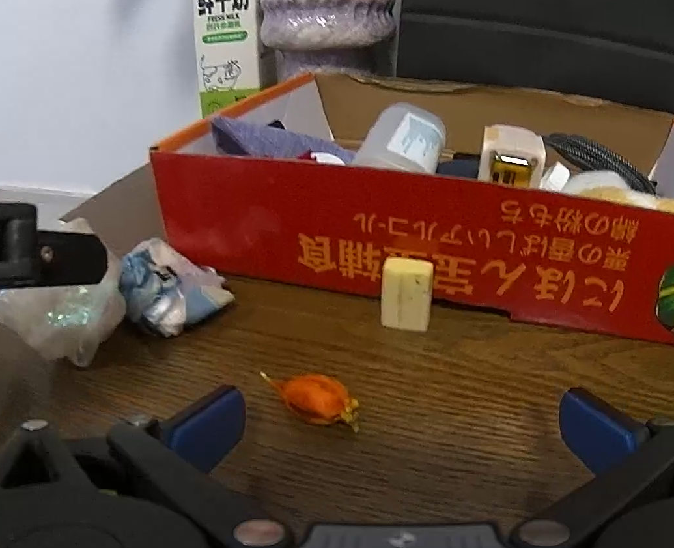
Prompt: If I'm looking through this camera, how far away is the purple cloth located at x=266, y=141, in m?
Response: 0.288

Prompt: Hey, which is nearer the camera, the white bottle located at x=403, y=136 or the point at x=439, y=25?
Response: white bottle located at x=403, y=136

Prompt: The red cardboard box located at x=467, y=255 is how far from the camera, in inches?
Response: 8.2

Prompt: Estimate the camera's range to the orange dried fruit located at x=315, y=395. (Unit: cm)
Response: 17.5

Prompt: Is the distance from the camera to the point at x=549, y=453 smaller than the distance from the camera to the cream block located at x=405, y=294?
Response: Yes.

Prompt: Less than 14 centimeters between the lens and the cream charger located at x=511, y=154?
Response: No.

